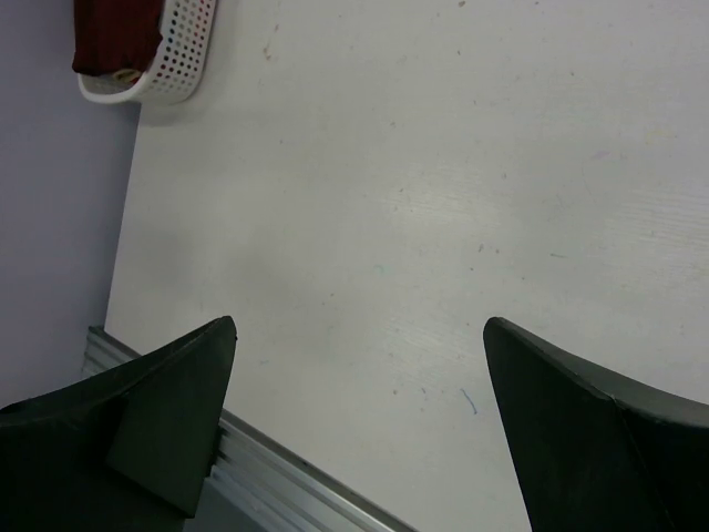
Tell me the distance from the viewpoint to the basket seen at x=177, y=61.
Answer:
23.0in
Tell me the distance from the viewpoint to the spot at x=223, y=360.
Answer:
5.3in
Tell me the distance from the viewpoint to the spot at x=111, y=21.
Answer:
24.0in
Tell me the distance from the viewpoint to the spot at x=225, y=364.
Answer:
5.4in
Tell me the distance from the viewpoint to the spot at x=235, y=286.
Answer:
22.3in
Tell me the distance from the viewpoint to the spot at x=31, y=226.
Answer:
26.4in
